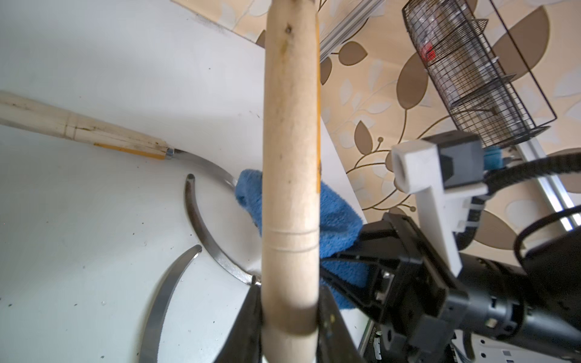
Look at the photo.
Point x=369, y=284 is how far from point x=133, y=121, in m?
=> 0.309
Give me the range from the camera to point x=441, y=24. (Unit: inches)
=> 19.3
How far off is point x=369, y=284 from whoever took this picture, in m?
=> 0.172
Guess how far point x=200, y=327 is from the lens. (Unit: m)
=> 0.219
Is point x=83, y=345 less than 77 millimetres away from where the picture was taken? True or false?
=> False.
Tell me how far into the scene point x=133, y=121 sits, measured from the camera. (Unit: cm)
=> 24.8
